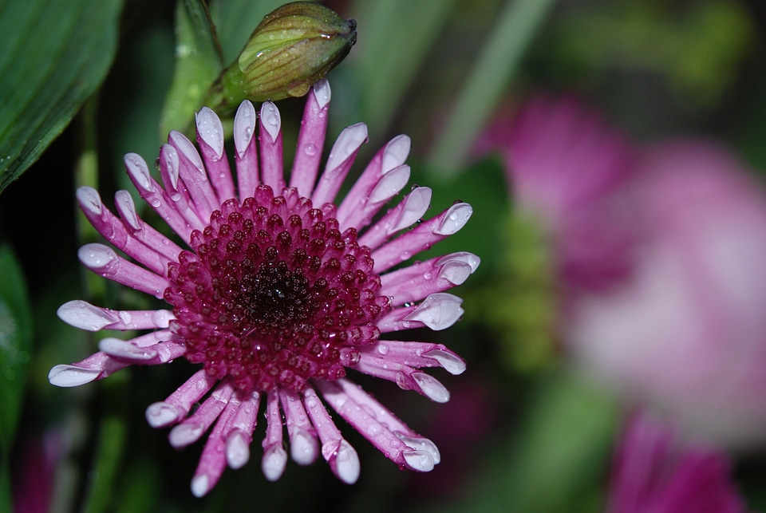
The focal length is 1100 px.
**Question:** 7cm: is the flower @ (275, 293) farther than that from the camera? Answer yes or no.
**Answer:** Yes.

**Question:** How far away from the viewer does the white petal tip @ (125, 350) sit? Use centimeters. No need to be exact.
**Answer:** 13cm.

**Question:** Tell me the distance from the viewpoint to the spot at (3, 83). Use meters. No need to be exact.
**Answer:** 0.15m.

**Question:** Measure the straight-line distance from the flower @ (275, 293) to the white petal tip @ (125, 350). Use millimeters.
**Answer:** 25mm.

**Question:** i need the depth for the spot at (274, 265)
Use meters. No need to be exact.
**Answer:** 0.15m.

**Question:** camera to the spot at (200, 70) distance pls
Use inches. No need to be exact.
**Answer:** 6in.

